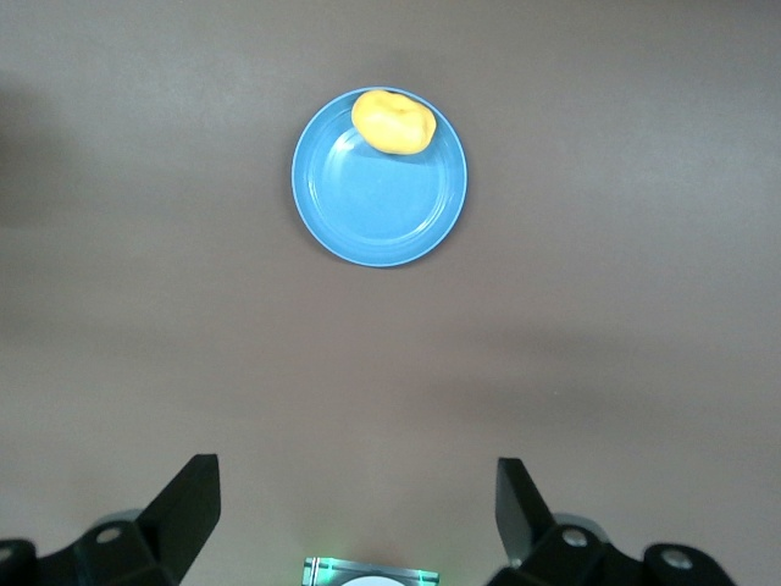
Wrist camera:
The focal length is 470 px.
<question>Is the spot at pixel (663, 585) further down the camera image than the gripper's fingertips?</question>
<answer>Yes</answer>
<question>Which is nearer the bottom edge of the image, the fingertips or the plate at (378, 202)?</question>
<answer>The fingertips</answer>
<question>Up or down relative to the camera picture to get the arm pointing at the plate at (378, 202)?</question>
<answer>Up</answer>
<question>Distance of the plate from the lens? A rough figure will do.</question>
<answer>Approx. 56 cm</answer>
